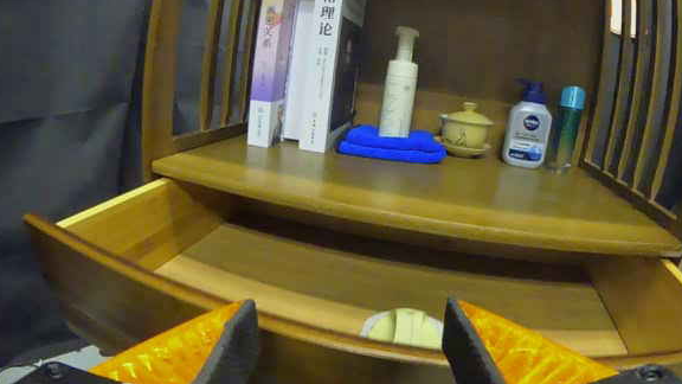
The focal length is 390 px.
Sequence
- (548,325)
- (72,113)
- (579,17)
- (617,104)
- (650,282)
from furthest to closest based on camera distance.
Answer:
1. (72,113)
2. (579,17)
3. (617,104)
4. (548,325)
5. (650,282)

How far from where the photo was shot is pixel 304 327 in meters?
0.15

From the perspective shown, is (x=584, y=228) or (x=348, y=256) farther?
(x=348, y=256)

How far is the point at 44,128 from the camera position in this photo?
2.301 feet

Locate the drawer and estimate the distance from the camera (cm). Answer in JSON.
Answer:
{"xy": [128, 311], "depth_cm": 18.9}

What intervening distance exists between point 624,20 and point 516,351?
1.834 ft

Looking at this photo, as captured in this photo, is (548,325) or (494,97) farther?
(494,97)

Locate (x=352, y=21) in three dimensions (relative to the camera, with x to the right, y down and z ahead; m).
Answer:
(0.013, -0.262, 0.478)

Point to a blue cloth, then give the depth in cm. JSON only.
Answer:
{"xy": [391, 144], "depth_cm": 48.2}

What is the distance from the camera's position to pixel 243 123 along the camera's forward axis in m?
0.53

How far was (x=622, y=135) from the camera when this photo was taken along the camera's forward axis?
41.5 cm

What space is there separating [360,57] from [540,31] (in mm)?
306

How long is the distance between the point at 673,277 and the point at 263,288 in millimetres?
385

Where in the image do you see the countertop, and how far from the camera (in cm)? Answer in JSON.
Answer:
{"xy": [424, 193], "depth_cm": 36.6}

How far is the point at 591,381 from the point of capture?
75 millimetres

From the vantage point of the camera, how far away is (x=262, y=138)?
0.48 meters

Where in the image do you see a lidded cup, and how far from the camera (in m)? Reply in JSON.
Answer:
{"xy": [465, 129], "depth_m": 0.515}

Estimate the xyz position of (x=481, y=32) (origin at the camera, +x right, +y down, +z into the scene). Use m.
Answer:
(0.227, -0.292, 0.548)

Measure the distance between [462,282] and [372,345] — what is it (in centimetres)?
29.4

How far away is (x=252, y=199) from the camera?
0.52 m

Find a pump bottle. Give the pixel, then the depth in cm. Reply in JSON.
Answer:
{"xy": [400, 85], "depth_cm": 51.5}

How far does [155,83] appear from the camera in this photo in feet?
1.13
